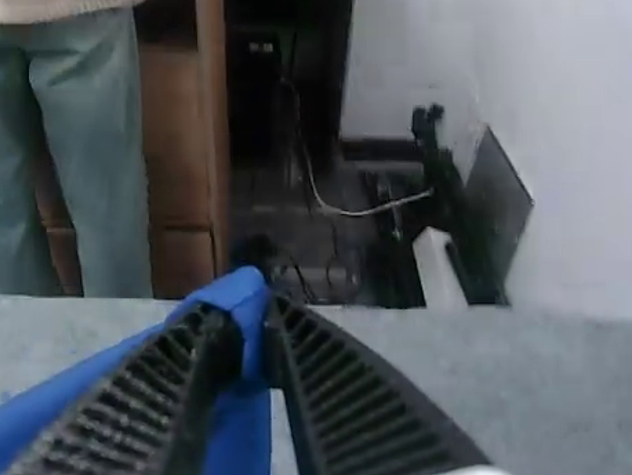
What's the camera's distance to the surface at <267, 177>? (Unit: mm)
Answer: 1805 mm
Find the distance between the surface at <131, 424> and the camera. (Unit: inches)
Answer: 3.6 in
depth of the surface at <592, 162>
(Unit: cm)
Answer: 93.9 cm
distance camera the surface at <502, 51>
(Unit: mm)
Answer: 1205 mm
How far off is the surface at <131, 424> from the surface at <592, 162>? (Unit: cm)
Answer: 96.1 cm
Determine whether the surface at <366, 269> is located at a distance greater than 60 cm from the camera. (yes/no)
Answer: Yes
